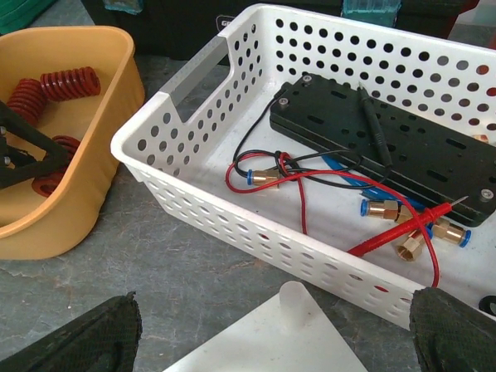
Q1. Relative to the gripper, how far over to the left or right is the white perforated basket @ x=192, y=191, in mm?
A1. 44 mm left

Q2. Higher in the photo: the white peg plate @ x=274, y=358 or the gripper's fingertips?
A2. the gripper's fingertips

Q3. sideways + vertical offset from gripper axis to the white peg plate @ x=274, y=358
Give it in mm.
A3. 5 mm right; 104 mm down

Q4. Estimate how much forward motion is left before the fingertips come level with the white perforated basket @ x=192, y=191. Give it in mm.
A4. around 96 mm

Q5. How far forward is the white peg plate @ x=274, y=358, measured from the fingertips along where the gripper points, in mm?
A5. around 61 mm

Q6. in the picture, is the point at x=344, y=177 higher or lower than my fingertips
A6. higher

